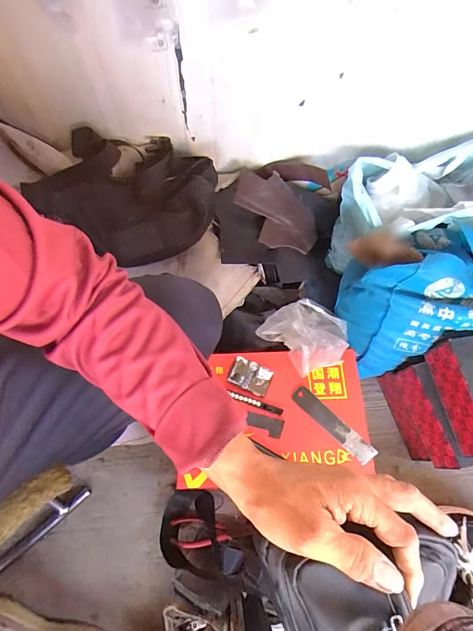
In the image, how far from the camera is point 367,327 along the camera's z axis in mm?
585

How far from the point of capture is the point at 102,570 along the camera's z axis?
60.5 centimetres

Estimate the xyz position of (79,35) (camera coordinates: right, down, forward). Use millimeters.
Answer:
(-171, -303, 384)

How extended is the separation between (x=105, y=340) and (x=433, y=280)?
45.2 cm

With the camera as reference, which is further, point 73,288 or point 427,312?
point 427,312

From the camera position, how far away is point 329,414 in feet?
1.914

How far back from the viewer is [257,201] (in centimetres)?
60.5

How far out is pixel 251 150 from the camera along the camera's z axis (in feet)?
2.864

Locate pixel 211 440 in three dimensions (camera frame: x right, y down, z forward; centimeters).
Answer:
(-1.9, 9.7, 27.4)

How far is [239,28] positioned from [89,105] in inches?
9.14

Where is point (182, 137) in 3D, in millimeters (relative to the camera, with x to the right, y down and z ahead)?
(-89, -294, 587)

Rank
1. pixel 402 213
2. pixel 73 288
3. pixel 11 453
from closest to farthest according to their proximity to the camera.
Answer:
1. pixel 73 288
2. pixel 11 453
3. pixel 402 213

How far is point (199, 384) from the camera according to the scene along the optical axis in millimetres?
301

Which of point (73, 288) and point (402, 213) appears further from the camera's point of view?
point (402, 213)

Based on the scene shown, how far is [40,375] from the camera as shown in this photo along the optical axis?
35.3 centimetres

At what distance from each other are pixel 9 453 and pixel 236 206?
0.469m

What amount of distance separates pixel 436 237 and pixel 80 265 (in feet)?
1.809

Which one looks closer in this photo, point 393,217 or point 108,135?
point 108,135

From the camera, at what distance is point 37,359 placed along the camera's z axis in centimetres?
35.2

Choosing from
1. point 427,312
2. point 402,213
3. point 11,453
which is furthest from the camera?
point 402,213

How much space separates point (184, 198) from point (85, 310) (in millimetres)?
340

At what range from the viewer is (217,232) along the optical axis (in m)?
0.603

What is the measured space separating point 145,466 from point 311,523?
1.630 feet
